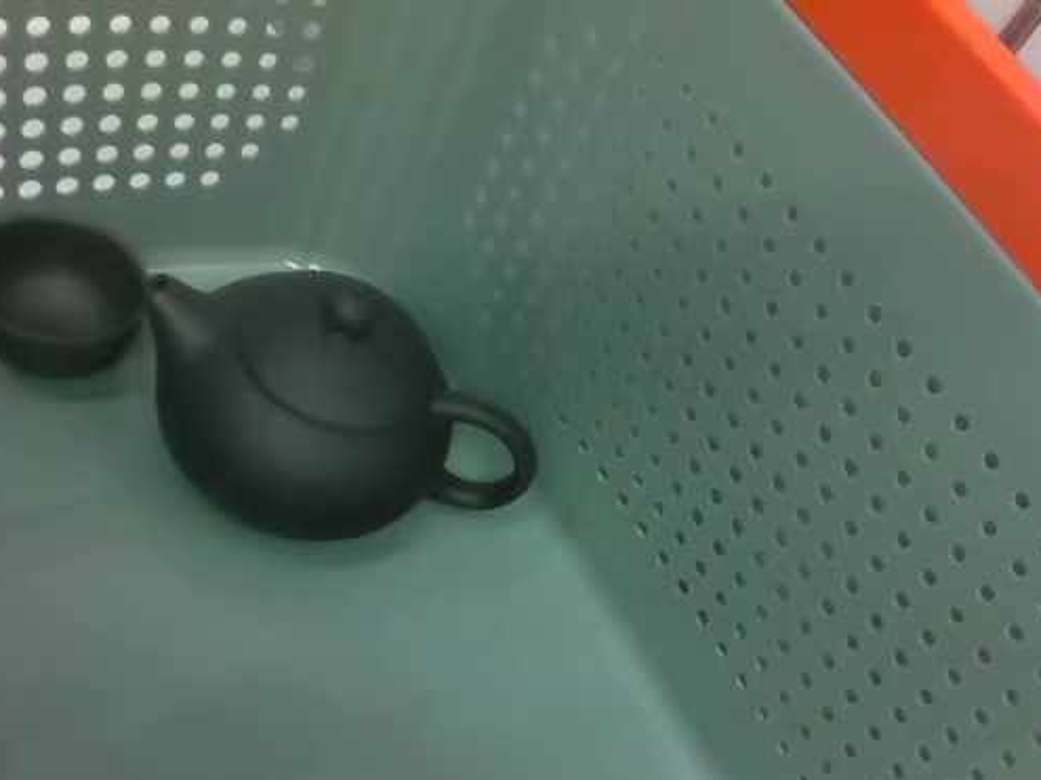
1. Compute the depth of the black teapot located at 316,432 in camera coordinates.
Roughly 13.3 inches.
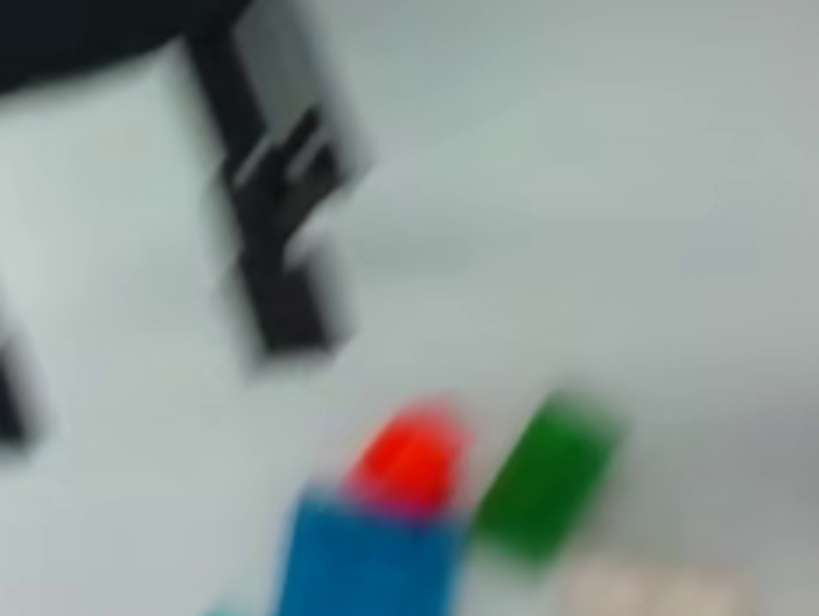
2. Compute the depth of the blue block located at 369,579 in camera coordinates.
Roughly 15.1 inches.
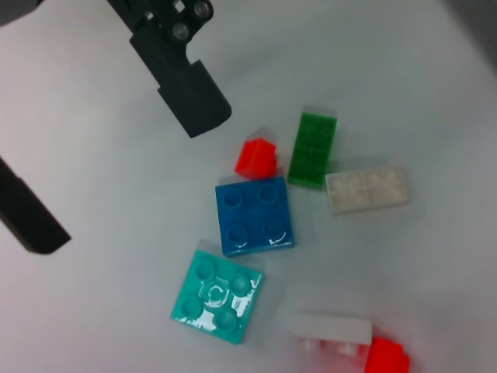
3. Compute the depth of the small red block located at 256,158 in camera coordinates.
Roughly 8.1 inches.
